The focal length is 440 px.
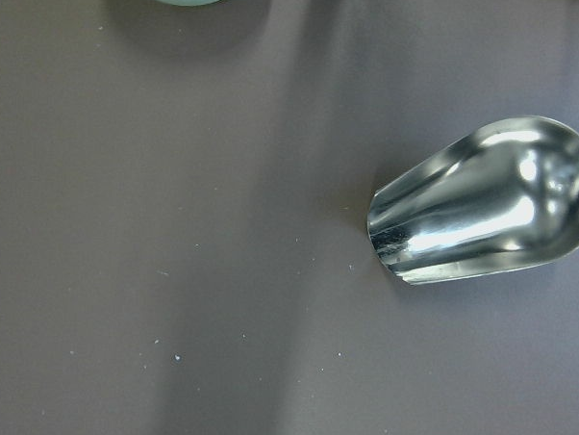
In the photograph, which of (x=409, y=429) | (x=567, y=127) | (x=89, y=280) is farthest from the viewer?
(x=89, y=280)

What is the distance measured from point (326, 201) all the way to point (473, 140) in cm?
10.9

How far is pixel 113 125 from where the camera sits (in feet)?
1.125

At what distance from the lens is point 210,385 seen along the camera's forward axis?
12.72 inches

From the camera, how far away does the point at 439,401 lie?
1.024 feet

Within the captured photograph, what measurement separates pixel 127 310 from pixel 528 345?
0.289 m

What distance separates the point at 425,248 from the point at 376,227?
36 millimetres

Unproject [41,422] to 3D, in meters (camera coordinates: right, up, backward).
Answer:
(-0.181, -0.150, -0.328)

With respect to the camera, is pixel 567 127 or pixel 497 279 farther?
pixel 497 279

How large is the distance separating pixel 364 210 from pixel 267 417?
163 mm

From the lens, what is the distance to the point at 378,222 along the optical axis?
316mm

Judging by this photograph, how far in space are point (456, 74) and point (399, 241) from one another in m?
0.133

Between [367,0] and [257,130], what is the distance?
0.432ft

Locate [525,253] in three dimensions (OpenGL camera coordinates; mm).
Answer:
(156, -24, -293)

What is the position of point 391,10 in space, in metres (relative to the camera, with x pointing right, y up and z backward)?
(0.078, 0.159, -0.337)

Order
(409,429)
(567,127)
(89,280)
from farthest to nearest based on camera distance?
(89,280) → (409,429) → (567,127)

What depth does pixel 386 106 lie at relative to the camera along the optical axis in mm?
331

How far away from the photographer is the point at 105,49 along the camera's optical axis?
0.348 meters

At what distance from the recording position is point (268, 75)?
0.339m

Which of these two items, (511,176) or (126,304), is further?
(126,304)

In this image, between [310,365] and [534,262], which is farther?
[310,365]

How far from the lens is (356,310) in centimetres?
32.1

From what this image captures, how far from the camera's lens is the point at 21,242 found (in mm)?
340
